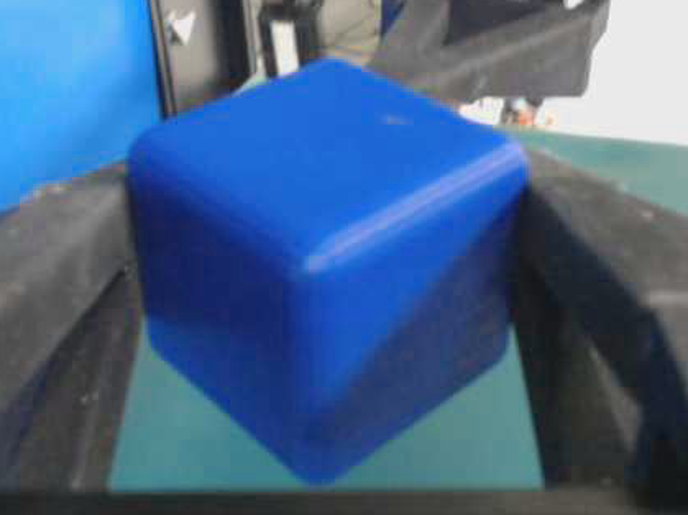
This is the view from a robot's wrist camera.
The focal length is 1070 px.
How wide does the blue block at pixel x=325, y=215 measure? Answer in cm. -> 5.4cm.
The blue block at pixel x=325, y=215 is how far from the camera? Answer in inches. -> 4.7in.
